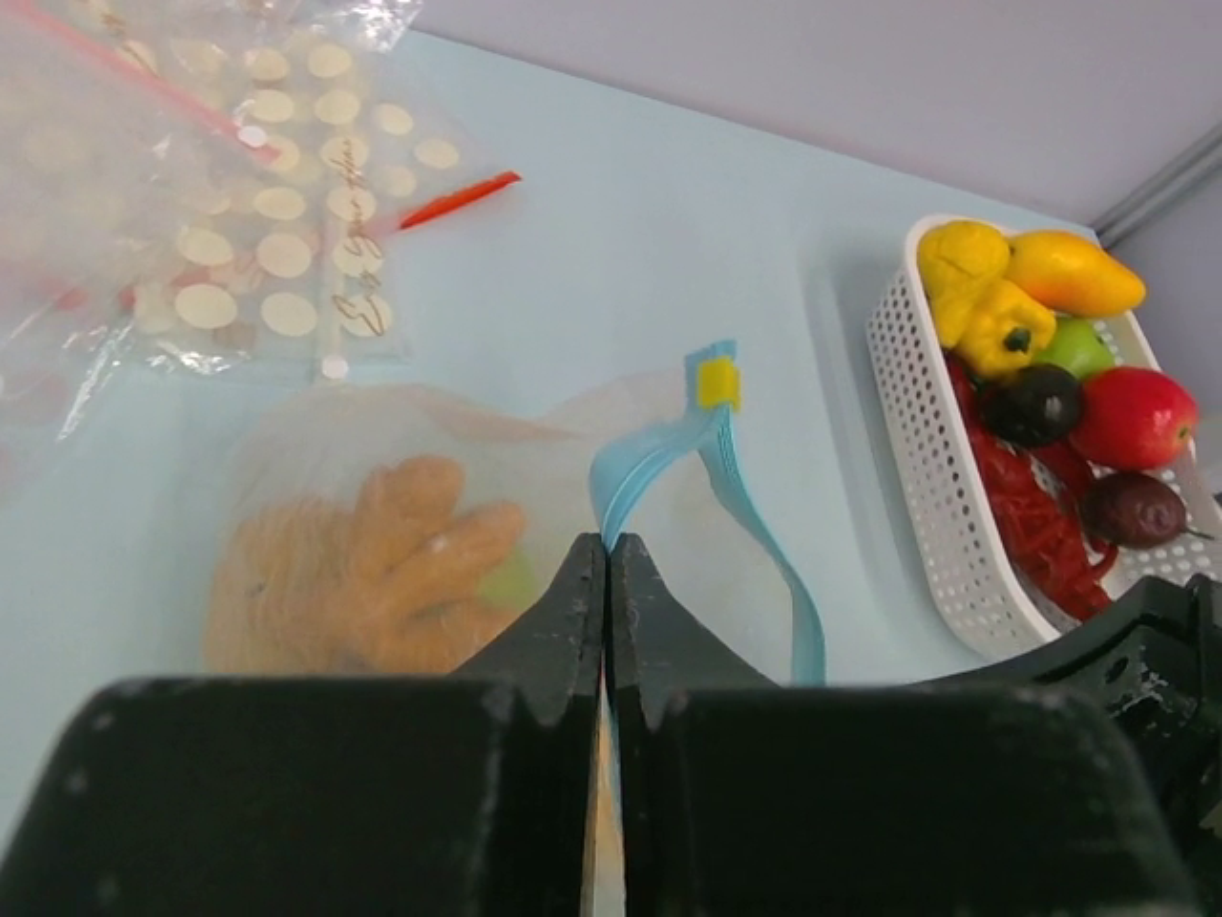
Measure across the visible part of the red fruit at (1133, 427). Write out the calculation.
Real size ≈ 7.6 cm
Edge pixels: (1121, 469), (1150, 370)
Size in pixels = √((1150 − 1121)² + (469 − 370)²) = 103 px
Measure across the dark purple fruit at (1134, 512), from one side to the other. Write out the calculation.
Real size ≈ 5.5 cm
Edge pixels: (1134, 472), (1134, 547)
Size in pixels = 547 − 472 = 75 px
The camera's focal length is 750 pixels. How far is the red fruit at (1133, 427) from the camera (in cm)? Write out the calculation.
Distance from the camera = focal length × real size / size in pixels = 750 × 7.6 / 103 = 55.3 cm
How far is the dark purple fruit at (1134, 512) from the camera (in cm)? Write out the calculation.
Distance from the camera = focal length × real size / size in pixels = 750 × 5.5 / 75 = 55.0 cm
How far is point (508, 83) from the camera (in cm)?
59.2
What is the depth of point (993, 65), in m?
0.67
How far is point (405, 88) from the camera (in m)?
0.54
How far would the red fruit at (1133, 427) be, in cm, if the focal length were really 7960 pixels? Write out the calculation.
Distance from the camera = focal length × real size / size in pixels = 7960 × 7.6 / 103 = 587.3 cm
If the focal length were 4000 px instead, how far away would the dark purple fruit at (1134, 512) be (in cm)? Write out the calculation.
Distance from the camera = focal length × real size / size in pixels = 4000 × 5.5 / 75 = 293.3 cm
